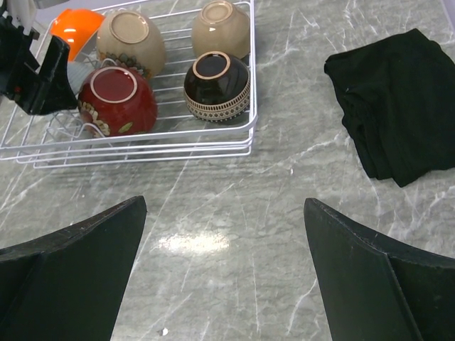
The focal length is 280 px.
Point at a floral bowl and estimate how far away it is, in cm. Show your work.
Position in the image: (117, 103)
Edge pixels: (78, 104), (153, 97)
Apparent span = √((153 - 78)² + (104 - 97)²) = 75 px
Actual span ≈ 10.1 cm
Distance = focal length × actual span / apparent span = 280 × 10.1 / 75 = 37.7 cm
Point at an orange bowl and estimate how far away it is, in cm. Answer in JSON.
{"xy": [76, 25], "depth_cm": 44.4}
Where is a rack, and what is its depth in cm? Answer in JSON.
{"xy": [175, 143], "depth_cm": 43.8}
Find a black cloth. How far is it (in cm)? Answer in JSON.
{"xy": [394, 83], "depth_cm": 38.5}
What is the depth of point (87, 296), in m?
0.094
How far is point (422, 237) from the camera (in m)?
0.329
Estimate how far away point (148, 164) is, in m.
0.447
